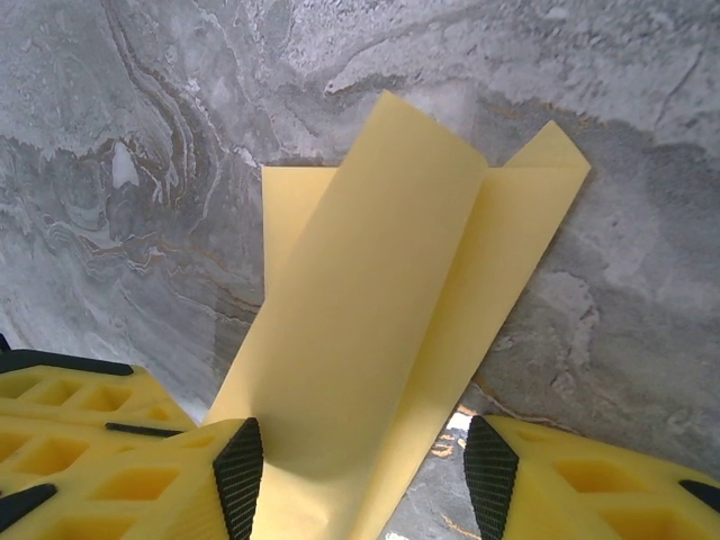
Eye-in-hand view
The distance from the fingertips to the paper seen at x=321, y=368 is 1.7cm.
